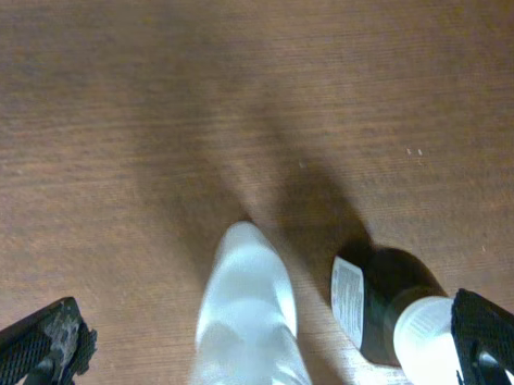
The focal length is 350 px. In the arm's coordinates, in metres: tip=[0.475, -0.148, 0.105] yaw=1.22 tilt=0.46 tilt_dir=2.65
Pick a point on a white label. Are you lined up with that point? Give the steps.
White label: at (348, 276)
Where the gripper would land: (239, 251)
Offset right in the image ≈ 0.054 m
Offset up in the image ≈ -0.008 m
Image right, in the arm's axes = (cos(yaw), sin(yaw)) = (cos(1.22), sin(1.22)) = (0.344, 0.939)
Image up, in the arm's axes = (-sin(yaw), cos(yaw)) = (-0.939, 0.344)
Move = offset right * image right + offset up * image up = 0.054 * (0.344, 0.939) + (-0.008) * (-0.939, 0.344) = (0.026, 0.048) m
Target = tip + move = (0.475, -0.148) + (0.026, 0.048) = (0.501, -0.100) m
Length of the move = sqrt(0.026^2 + 0.048^2) = 0.055 m
Lined up (within 0.02 m)? 0.055 >= 0.02, so no
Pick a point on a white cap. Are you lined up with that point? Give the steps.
White cap: at (423, 339)
Where the gripper would land: (239, 251)
Offset right in the image ≈ 0.057 m
Offset up in the image ≈ -0.014 m
Image right, in the arm's axes = (cos(yaw), sin(yaw)) = (cos(1.22), sin(1.22)) = (0.344, 0.939)
Image up, in the arm's axes = (-sin(yaw), cos(yaw)) = (-0.939, 0.344)
Move = offset right * image right + offset up * image up = 0.057 * (0.344, 0.939) + (-0.014) * (-0.939, 0.344) = (0.033, 0.049) m
Target = tip + move = (0.475, -0.148) + (0.033, 0.049) = (0.508, -0.099) m
Length of the move = sqrt(0.033^2 + 0.049^2) = 0.059 m
Lined up (within 0.02 m)? 0.059 >= 0.02, so no
